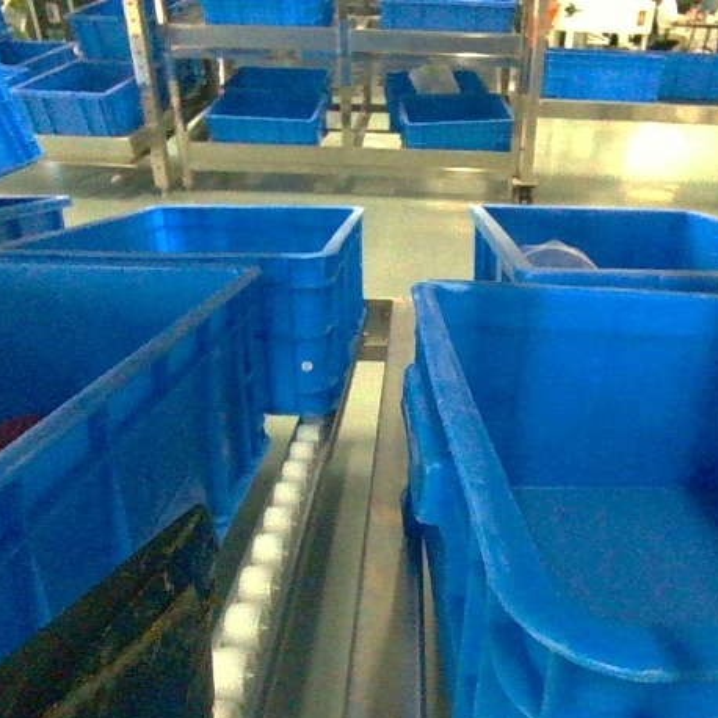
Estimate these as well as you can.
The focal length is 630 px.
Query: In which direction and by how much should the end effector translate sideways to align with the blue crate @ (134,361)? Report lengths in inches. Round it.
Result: That's 6 in to the left.
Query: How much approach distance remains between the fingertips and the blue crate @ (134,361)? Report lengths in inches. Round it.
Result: Roughly 8 in.
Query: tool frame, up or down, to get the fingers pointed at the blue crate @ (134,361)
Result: Move down.
